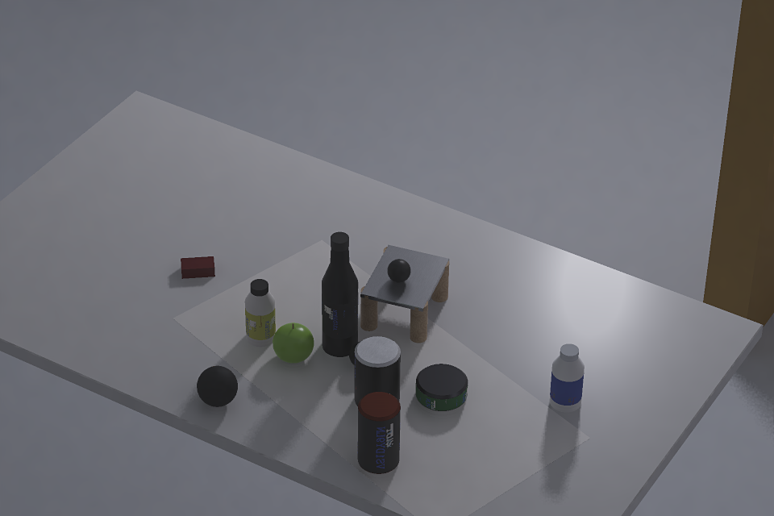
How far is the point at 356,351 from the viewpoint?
11.815ft

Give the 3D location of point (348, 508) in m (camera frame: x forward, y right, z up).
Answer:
(4.547, -0.077, -0.506)

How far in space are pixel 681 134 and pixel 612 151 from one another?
19.4cm

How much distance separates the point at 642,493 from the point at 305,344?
1.991 ft

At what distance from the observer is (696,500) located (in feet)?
15.011

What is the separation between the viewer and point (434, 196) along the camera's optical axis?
5359mm

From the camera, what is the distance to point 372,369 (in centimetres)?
358.1

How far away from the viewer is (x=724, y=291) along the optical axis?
4.834 meters

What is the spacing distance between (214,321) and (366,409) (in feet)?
1.483

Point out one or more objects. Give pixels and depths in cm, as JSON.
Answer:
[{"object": "can", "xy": [441, 387], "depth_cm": 364.7}, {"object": "bottle", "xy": [260, 314], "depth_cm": 372.8}]

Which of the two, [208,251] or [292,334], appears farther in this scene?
[208,251]

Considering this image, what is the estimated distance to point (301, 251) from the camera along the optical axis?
3973mm

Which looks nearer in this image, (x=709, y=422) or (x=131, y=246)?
(x=131, y=246)

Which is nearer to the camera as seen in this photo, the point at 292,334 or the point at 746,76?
the point at 292,334

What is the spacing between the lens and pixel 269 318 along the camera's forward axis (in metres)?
3.742

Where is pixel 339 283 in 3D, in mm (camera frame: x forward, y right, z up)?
(3662, -78, -41)

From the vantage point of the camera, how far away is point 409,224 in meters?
4.037

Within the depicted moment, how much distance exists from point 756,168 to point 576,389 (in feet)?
3.762
